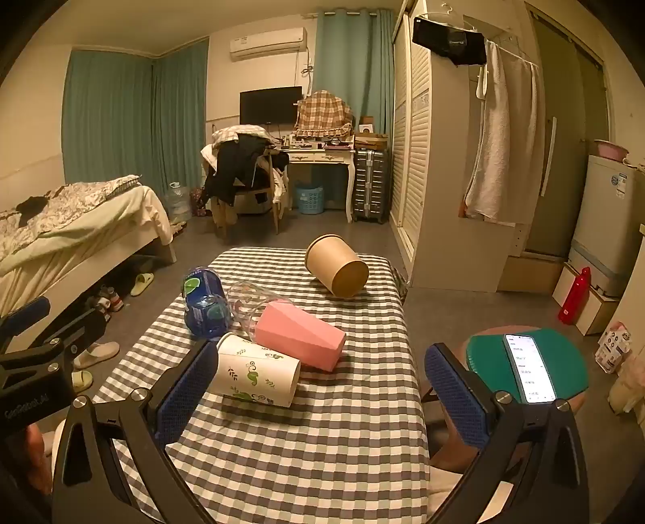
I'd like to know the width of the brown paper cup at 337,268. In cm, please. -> The true width of the brown paper cup at 337,268 is 7.7 centimetres.
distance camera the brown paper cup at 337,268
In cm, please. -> The depth of the brown paper cup at 337,268 is 38.9 centimetres.
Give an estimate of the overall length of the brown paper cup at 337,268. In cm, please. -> Lengthwise, the brown paper cup at 337,268 comes in at around 11.9 centimetres.
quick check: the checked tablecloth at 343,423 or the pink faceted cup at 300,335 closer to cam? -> Between the checked tablecloth at 343,423 and the pink faceted cup at 300,335, the one that comes first in depth is the checked tablecloth.
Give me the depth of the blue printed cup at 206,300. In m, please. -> Looking through the camera, the blue printed cup at 206,300 is about 0.305 metres away.
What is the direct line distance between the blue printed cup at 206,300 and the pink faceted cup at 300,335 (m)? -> The blue printed cup at 206,300 and the pink faceted cup at 300,335 are 0.139 metres apart.
